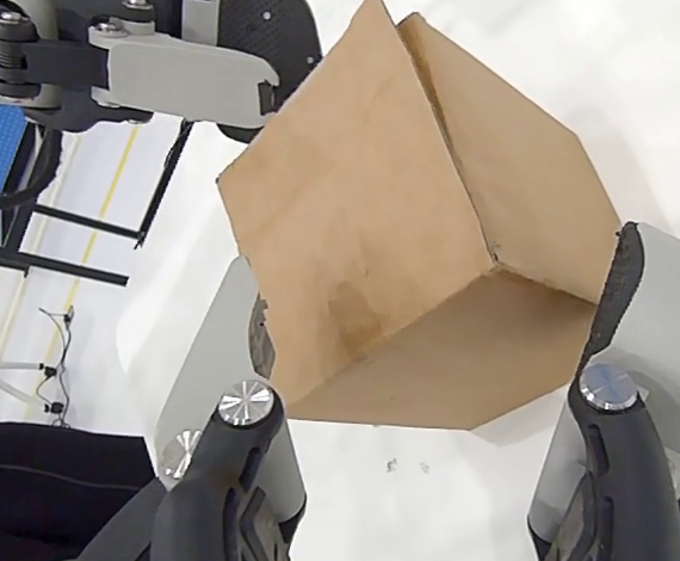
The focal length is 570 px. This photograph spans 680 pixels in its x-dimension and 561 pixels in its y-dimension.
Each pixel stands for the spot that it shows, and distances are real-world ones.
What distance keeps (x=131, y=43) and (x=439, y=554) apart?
187 millimetres

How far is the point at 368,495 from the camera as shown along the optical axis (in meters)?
0.24

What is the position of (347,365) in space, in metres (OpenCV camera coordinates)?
(0.001, 0.018, 0.124)

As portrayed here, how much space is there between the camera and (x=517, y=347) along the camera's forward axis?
0.445ft

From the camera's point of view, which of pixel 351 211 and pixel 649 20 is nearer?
pixel 351 211

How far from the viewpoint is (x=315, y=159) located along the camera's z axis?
139 mm

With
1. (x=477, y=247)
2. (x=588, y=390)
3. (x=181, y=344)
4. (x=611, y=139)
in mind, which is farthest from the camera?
(x=181, y=344)

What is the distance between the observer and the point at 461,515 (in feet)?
0.64

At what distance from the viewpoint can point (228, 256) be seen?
15.78 inches

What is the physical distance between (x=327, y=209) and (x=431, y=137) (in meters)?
0.03

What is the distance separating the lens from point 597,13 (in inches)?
7.50

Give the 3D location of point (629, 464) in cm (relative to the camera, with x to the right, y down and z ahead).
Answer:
(3.7, 2.4, 7.0)

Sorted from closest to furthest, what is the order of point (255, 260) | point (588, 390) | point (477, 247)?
point (588, 390) < point (477, 247) < point (255, 260)

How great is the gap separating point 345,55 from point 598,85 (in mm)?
100

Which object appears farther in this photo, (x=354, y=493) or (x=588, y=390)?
(x=354, y=493)

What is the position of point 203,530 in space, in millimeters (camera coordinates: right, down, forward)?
(-17, 30, 75)

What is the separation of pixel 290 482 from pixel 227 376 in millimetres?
20

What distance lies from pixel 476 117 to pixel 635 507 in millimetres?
90

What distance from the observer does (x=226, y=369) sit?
10.2 cm

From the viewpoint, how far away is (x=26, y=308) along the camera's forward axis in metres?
2.81

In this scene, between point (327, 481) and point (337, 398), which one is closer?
point (337, 398)

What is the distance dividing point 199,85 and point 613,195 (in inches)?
5.13

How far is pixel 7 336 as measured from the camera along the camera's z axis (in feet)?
9.51
